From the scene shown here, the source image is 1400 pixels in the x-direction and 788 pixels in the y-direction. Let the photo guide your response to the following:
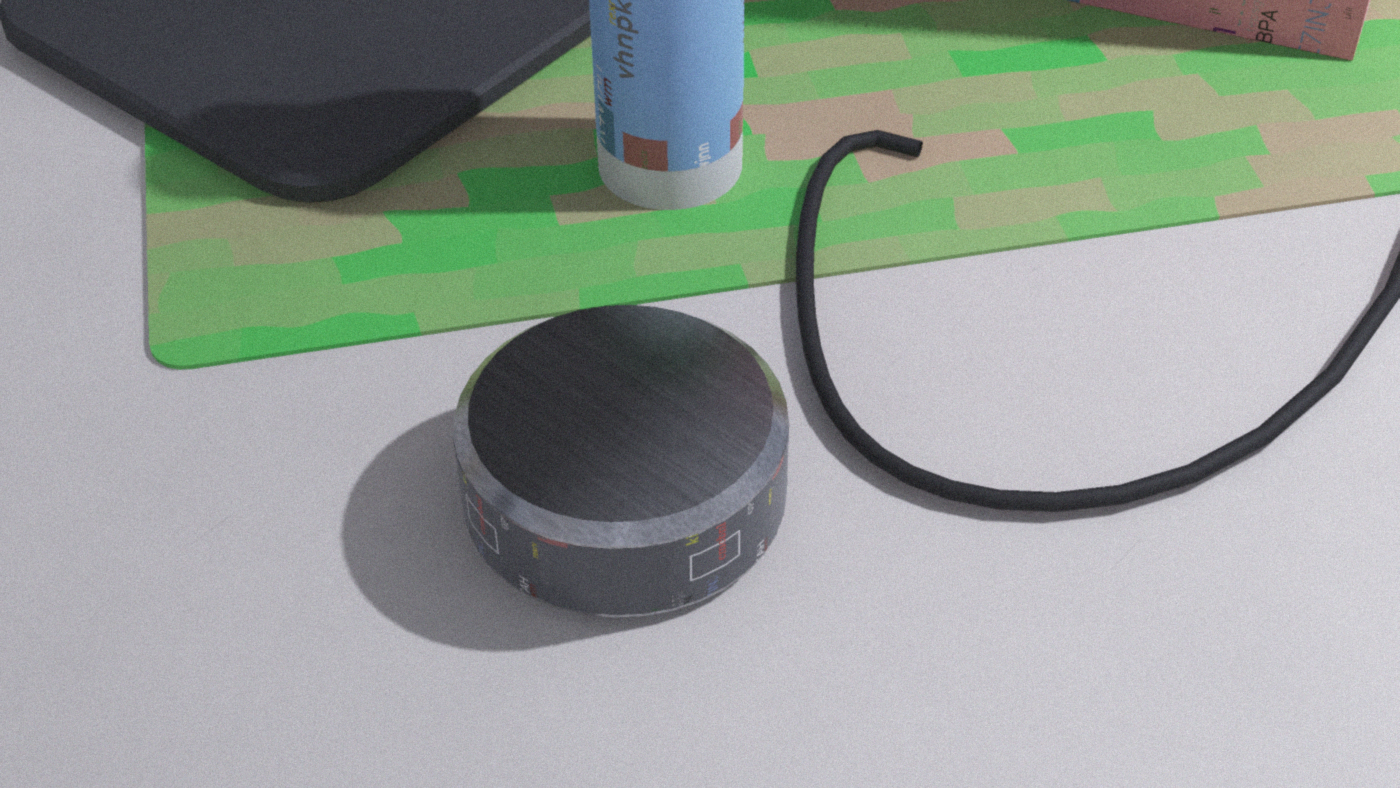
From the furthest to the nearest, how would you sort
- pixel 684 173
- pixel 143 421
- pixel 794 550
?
pixel 684 173, pixel 143 421, pixel 794 550

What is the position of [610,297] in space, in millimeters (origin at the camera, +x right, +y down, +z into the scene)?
(-26, -28, 587)

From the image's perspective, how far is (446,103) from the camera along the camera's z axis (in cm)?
63.7

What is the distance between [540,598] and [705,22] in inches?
6.89

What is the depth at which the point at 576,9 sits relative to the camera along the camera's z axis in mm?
674

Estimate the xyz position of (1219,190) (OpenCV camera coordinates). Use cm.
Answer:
(16.0, -6.3, 61.9)

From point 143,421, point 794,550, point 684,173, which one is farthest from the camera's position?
point 684,173

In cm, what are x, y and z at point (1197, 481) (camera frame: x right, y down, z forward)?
(13.1, 2.3, 53.1)

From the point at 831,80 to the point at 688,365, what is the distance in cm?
17.8

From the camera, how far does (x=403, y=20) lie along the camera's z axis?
2.197 feet

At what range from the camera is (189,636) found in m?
0.50

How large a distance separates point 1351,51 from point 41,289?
42.2cm

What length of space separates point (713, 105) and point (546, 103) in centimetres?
8.2

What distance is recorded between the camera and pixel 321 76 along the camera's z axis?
2.125ft

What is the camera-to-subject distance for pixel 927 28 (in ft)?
2.24

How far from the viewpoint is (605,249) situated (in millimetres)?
602

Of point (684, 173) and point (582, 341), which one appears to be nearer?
point (582, 341)

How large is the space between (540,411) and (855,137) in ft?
0.57

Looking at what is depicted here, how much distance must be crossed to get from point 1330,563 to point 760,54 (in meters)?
0.26

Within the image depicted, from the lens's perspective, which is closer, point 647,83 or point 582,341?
point 582,341

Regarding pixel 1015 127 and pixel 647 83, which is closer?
pixel 647 83

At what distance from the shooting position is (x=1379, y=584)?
1.675ft

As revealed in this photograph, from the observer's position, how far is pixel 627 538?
0.48m
